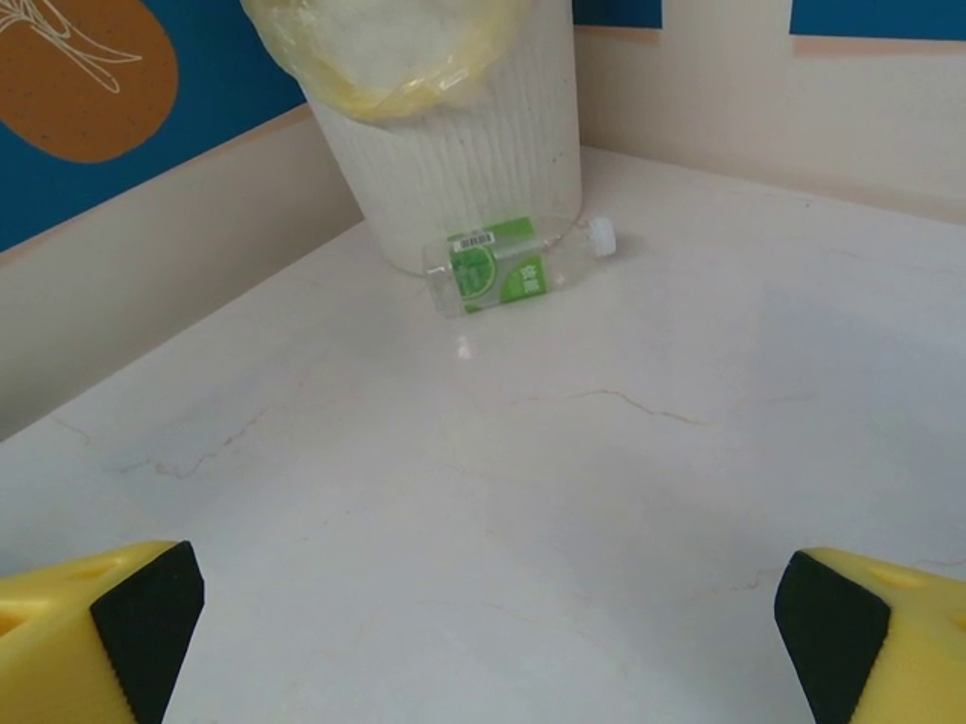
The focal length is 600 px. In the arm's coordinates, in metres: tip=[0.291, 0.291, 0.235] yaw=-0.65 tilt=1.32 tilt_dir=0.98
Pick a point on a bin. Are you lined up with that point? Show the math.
Bin: at (453, 151)
Where the gripper would land, going straight down: below the picture
Error right in the picture ≈ -0.046 m
Error up in the picture ≈ 0.407 m
Picture right, in the arm's axes = (cos(yaw), sin(yaw)) = (cos(-0.65), sin(-0.65)) = (0.796, -0.605)
Picture up, in the arm's axes = (-sin(yaw), cos(yaw)) = (0.605, 0.796)
Move = error right * picture right + error up * picture up = -0.046 * (0.796, -0.605) + 0.407 * (0.605, 0.796) = (0.210, 0.352) m
Goal = tip + move = (0.291, 0.291) + (0.210, 0.352) = (0.501, 0.643) m
Distance to move = sqrt(0.210^2 + 0.352^2) = 0.410 m
Lined up (within 0.02 m)? 0.410 >= 0.02, so no
